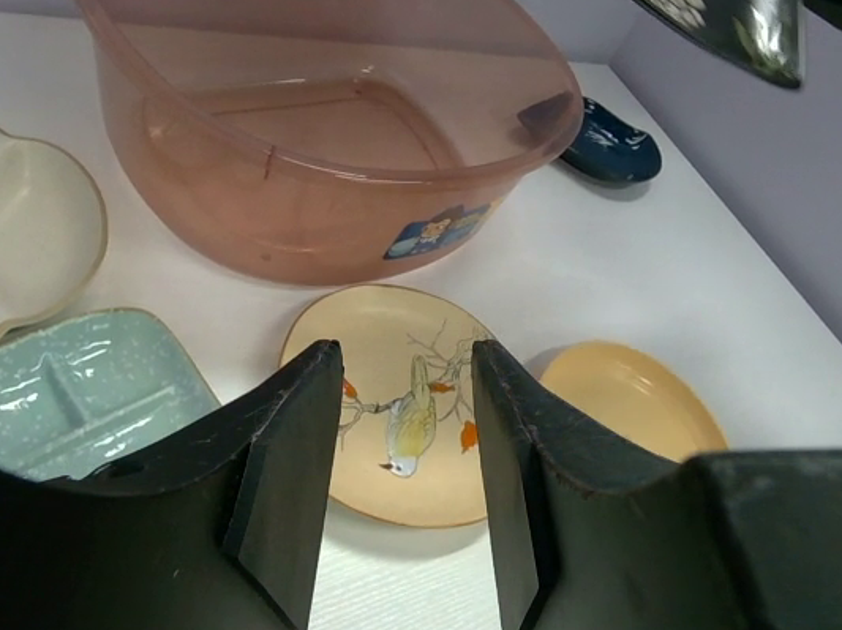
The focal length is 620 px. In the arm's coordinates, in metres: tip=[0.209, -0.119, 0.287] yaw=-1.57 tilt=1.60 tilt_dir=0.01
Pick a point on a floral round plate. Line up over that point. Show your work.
Floral round plate: at (408, 455)
Spot straight below the gripper: (240, 613)
Gap right in the picture ~ 0.098 m
Gap up in the picture ~ 0.111 m
Picture right, in the arm's axes = (cos(yaw), sin(yaw)) = (cos(-1.57), sin(-1.57)) = (0.001, -1.000)
Picture up, in the arm's axes = (-sin(yaw), cos(yaw)) = (1.000, 0.001)
Move = gap right * picture right + gap up * picture up = 0.098 * (0.001, -1.000) + 0.111 * (1.000, 0.001) = (0.111, -0.098) m
Goal = tip + move = (0.209, -0.119) + (0.111, -0.098) = (0.320, -0.217) m
Distance to move = sqrt(0.111**2 + (-0.098)**2) = 0.148 m
Lined up before the move (within 0.02 m)? 0.148 >= 0.02, so no
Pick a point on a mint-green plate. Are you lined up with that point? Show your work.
Mint-green plate: at (84, 390)
Spot straight below the gripper: (240, 613)
Gap right in the picture ~ -0.119 m
Gap up in the picture ~ 0.112 m
Picture right, in the arm's axes = (cos(yaw), sin(yaw)) = (cos(-1.57), sin(-1.57)) = (0.001, -1.000)
Picture up, in the arm's axes = (-sin(yaw), cos(yaw)) = (1.000, 0.001)
Move = gap right * picture right + gap up * picture up = -0.119 * (0.001, -1.000) + 0.112 * (1.000, 0.001) = (0.112, 0.119) m
Goal = tip + move = (0.209, -0.119) + (0.112, 0.119) = (0.321, 0.000) m
Distance to move = sqrt(0.112**2 + 0.119**2) = 0.163 m
Lined up (within 0.02 m)? 0.163 >= 0.02, so no
